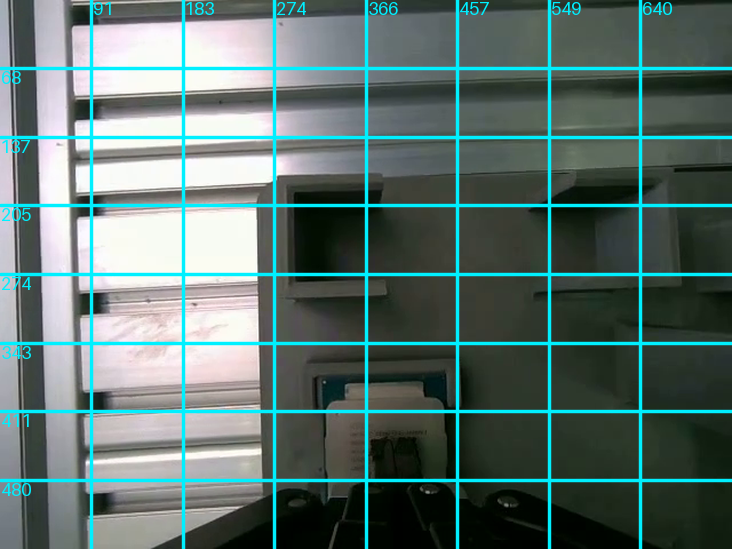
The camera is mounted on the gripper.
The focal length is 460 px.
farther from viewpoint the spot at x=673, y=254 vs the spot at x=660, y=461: The spot at x=660, y=461
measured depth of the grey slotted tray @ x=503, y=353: 17.9 cm
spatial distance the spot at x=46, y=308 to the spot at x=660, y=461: 25.4 cm
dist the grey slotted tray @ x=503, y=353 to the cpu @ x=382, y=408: 5.5 cm
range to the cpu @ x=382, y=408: 15.9 cm
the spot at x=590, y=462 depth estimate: 17.8 cm
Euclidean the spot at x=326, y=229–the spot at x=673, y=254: 11.9 cm
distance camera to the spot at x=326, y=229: 18.0 cm
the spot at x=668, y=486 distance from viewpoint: 17.9 cm
